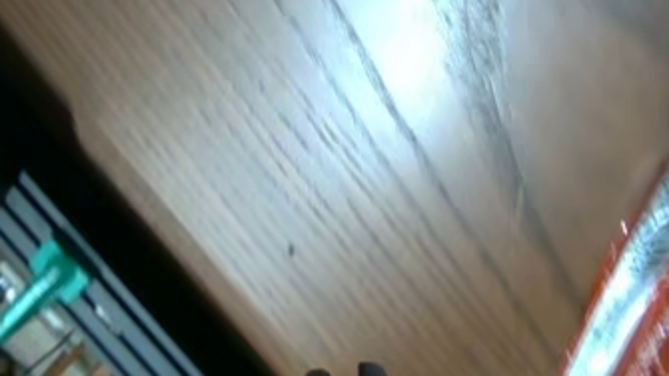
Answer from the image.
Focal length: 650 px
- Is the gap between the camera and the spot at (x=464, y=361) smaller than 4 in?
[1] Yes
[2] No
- 2
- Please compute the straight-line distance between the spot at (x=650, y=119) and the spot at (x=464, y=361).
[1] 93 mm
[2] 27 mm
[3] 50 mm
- 1
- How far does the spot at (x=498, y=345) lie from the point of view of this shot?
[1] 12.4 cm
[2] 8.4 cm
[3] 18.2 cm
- 3
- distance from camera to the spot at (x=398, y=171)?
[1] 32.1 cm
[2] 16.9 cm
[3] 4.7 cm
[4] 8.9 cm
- 2
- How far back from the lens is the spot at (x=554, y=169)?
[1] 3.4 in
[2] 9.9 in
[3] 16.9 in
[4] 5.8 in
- 4
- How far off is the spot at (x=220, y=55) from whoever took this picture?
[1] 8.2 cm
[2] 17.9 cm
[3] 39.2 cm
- 2
